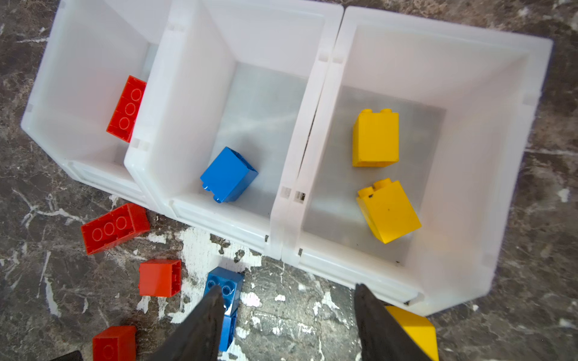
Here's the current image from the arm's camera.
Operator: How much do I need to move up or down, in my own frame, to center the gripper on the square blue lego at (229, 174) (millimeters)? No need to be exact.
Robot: up: 8 mm
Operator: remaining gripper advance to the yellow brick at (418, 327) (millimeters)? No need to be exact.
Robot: roughly 30 mm
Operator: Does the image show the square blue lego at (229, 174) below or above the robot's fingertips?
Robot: above
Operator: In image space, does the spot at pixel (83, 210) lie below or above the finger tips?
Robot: above
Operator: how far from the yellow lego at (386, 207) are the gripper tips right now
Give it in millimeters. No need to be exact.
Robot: roughly 111 mm
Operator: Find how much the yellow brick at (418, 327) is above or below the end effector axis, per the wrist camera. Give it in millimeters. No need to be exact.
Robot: down: 79 mm
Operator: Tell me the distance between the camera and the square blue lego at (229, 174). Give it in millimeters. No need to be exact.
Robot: roughly 187 mm
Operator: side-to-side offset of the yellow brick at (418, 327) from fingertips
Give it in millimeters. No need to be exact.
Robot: right: 103 mm
